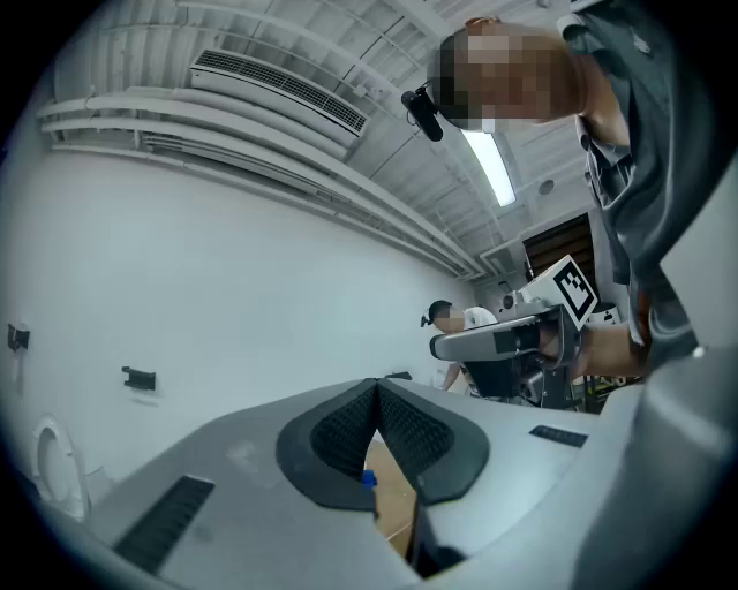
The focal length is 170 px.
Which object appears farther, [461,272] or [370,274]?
[461,272]

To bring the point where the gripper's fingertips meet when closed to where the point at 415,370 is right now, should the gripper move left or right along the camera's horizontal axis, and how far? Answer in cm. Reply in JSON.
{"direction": "right", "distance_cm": 45.1}

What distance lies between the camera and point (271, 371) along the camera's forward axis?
2.955ft

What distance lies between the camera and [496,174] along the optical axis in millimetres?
1182

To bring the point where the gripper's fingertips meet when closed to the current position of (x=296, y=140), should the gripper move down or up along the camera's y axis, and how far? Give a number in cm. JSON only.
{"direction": "up", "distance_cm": 109.1}

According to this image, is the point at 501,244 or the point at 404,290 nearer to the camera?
the point at 404,290

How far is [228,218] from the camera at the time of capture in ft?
3.20

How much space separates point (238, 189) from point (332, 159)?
0.79 metres

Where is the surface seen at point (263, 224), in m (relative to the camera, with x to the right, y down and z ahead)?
(-0.822, -0.525, 1.152)

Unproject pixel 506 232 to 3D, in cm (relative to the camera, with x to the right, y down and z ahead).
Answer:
(225.5, -101.7, 239.4)

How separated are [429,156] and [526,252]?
2835 mm

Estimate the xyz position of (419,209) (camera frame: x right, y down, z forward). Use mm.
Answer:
(605, -1070, 2051)

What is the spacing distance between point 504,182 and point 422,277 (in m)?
1.51

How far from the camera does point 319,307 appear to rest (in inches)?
49.63

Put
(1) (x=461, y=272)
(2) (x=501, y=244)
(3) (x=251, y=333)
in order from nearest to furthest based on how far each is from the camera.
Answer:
(3) (x=251, y=333) → (2) (x=501, y=244) → (1) (x=461, y=272)

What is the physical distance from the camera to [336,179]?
1.53 meters

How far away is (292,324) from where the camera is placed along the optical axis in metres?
1.08

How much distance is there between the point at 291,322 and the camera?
1.08 metres

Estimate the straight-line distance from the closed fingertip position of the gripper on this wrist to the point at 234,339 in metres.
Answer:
1.08

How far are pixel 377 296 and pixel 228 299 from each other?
1.23 m

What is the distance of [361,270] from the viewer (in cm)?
166.9

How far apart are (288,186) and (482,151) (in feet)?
5.48

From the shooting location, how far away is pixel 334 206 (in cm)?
164.6

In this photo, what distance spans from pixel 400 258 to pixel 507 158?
169.8cm

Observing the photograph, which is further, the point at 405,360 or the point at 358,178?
the point at 405,360

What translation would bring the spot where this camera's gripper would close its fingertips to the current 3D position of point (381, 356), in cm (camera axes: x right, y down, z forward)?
(7.6, 50.7, 136.3)

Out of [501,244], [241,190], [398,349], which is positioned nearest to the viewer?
[241,190]
